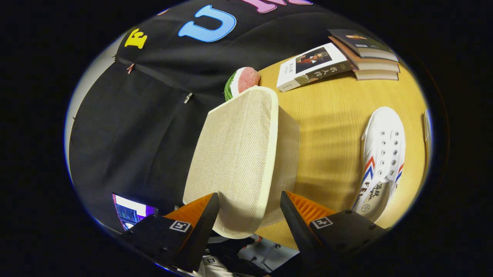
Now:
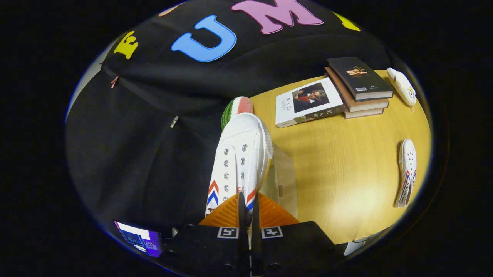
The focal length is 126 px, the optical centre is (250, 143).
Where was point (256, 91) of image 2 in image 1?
[263, 64]
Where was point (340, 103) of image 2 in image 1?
[344, 59]
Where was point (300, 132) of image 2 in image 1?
[304, 94]
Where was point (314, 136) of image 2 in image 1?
[319, 98]
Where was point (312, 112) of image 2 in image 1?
[314, 70]
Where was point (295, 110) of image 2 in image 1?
[297, 71]
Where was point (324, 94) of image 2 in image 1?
[327, 55]
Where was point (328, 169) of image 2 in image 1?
[335, 135]
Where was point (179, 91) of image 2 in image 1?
[190, 70]
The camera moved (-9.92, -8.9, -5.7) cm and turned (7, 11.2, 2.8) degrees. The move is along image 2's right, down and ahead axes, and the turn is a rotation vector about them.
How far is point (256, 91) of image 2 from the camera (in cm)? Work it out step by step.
Match in image 1: (263, 64)
Lens distortion: too large to triangulate
Depth by eye ≈ 77.1 cm
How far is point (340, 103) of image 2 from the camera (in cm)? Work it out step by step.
Match in image 1: (344, 59)
Lens distortion: too large to triangulate
Depth by eye ≈ 30.6 cm
